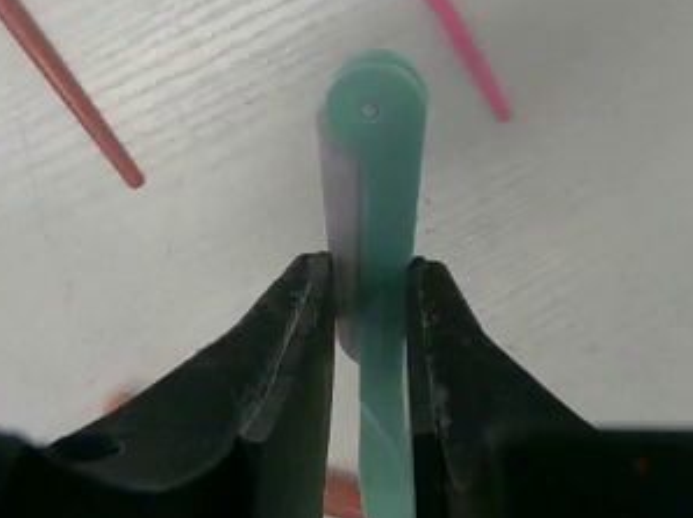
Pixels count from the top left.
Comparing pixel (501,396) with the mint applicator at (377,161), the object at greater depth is the mint applicator at (377,161).
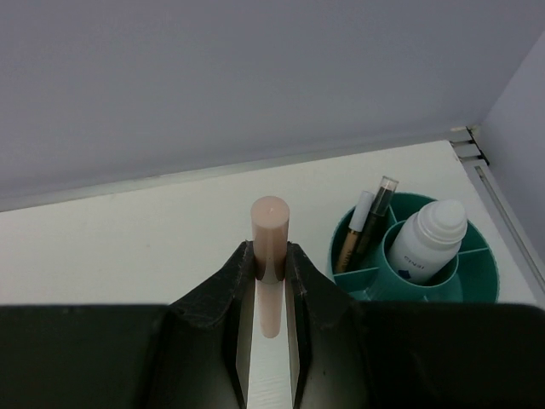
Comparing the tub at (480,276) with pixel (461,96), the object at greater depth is pixel (461,96).
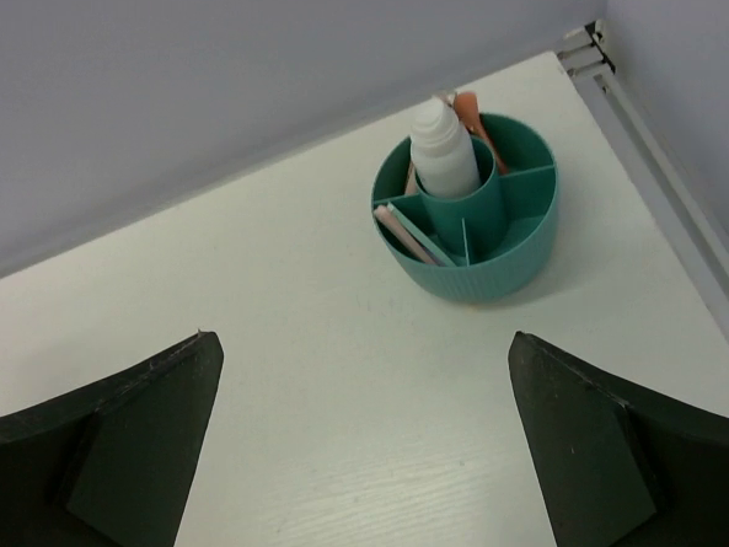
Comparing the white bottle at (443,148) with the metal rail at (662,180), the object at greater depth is the metal rail.
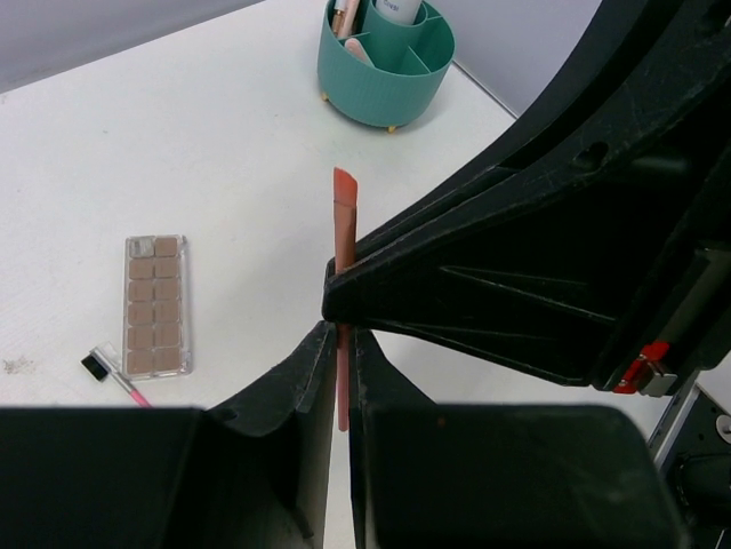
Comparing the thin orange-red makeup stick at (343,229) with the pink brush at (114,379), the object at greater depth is the pink brush.
